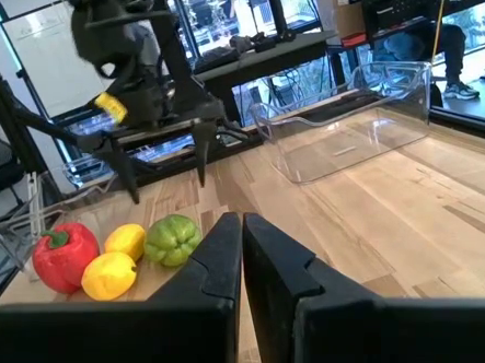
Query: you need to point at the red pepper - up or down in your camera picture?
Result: down
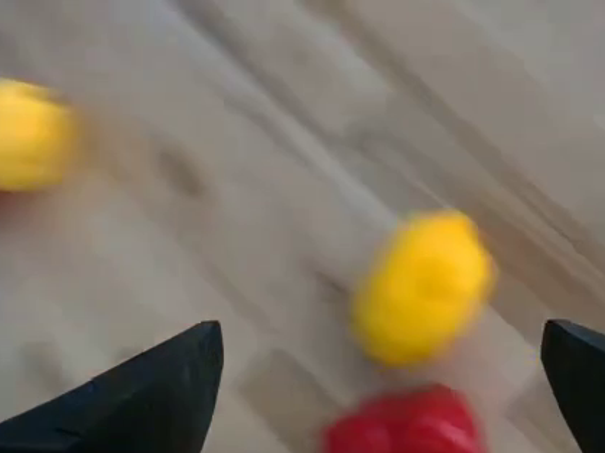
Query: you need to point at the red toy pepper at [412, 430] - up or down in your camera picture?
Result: down
